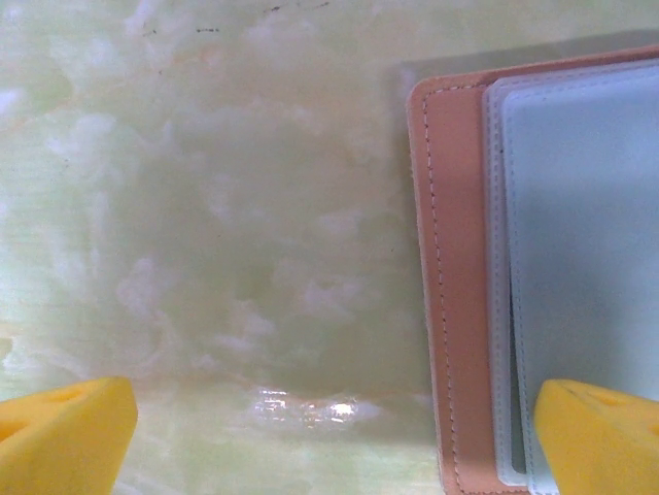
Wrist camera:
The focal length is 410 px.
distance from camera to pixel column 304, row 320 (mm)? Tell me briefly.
Pixel column 304, row 320 lies at roughly 103 millimetres from the camera.
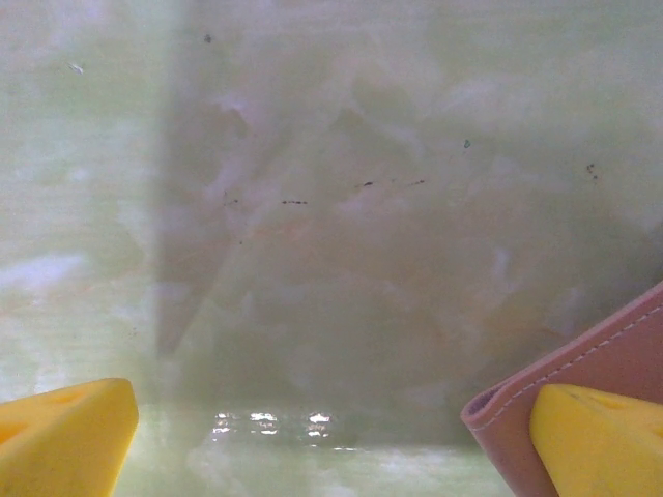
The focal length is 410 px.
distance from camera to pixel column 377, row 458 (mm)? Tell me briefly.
Pixel column 377, row 458 lies at roughly 101 millimetres from the camera.
